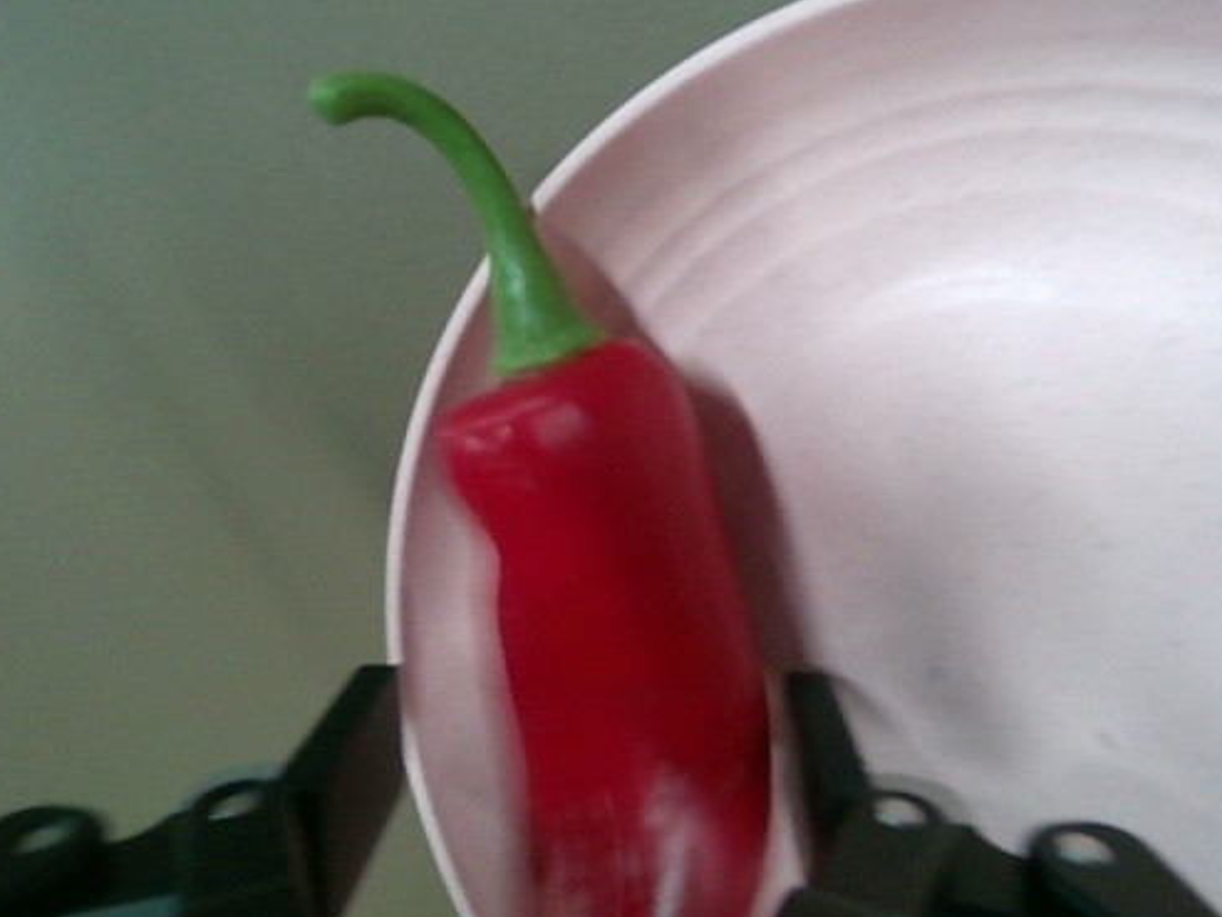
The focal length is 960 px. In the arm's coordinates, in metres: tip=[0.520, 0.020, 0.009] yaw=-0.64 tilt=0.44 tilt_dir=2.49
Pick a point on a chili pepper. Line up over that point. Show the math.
Chili pepper: at (581, 464)
Spot straight below the gripper: (591, 750)
Error right in the image ≈ 0.015 m
Error up in the image ≈ 0.055 m
Image right, in the arm's axes = (cos(yaw), sin(yaw)) = (cos(-0.64), sin(-0.64)) = (0.802, -0.597)
Image up, in the arm's axes = (-sin(yaw), cos(yaw)) = (0.597, 0.802)
Move = error right · image right + error up · image up = 0.015 · (0.802, -0.597) + 0.055 · (0.597, 0.802) = (0.045, 0.035) m
Goal = tip + move = (0.520, 0.020) + (0.045, 0.035) = (0.565, 0.055) m
Length of the move = √(0.045² + 0.035²) = 0.057 m
Already lined up (within 0.02 m)? 0.057 ≥ 0.02, so no
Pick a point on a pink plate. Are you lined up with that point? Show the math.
Pink plate: at (1027, 246)
Spot straight below the gripper: (591, 750)
Error right in the image ≈ 0.068 m
Error up in the image ≈ 0.083 m
Image right, in the arm's axes = (cos(yaw), sin(yaw)) = (cos(-0.64), sin(-0.64)) = (0.802, -0.597)
Image up, in the arm's axes = (-sin(yaw), cos(yaw)) = (0.597, 0.802)
Move = error right · image right + error up · image up = 0.068 · (0.802, -0.597) + 0.083 · (0.597, 0.802) = (0.104, 0.026) m
Goal = tip + move = (0.520, 0.020) + (0.104, 0.026) = (0.624, 0.046) m
Length of the move = √(0.104² + 0.026²) = 0.107 m
Lined up (within 0.02 m)? 0.107 ≥ 0.02, so no
